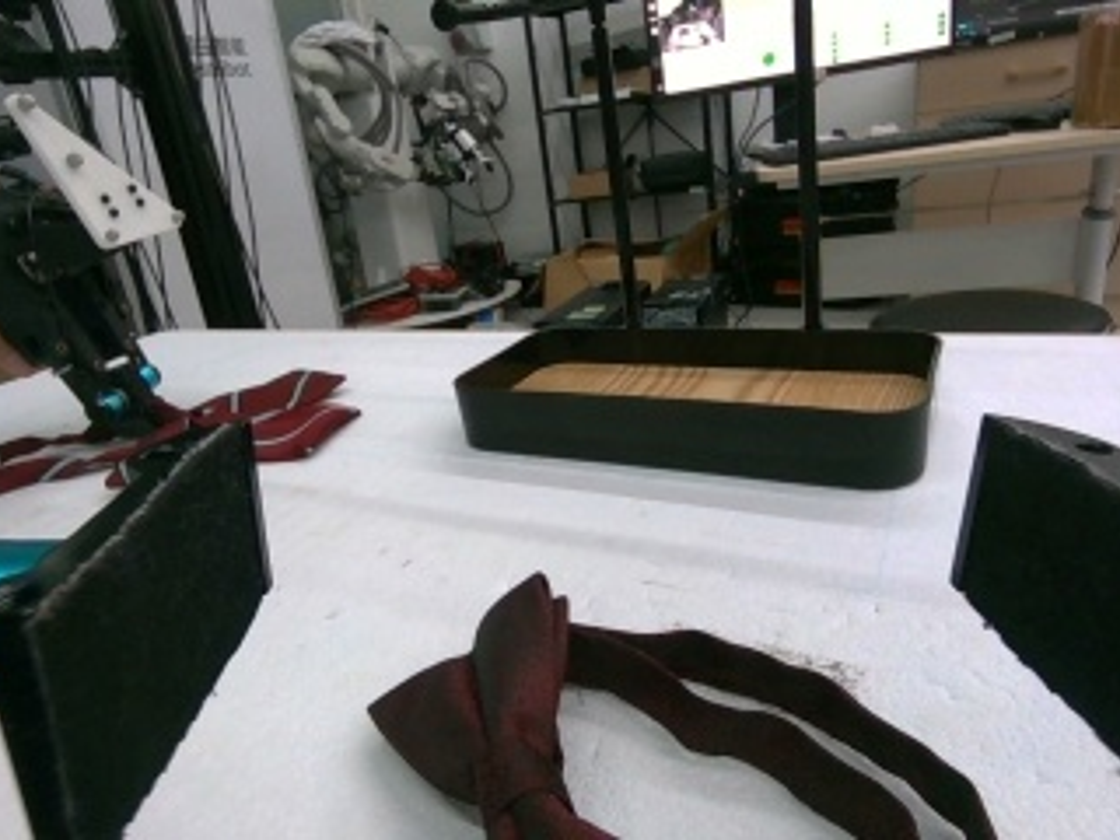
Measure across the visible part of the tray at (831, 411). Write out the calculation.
Real size ~ 18.6 cm
Edge pixels: (459, 401), (928, 412)
Size in pixels = sqrt((928 - 459)**2 + (412 - 401)**2) = 469 px
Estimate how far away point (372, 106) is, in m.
2.968
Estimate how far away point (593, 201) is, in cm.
323.2
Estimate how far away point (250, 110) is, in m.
2.306
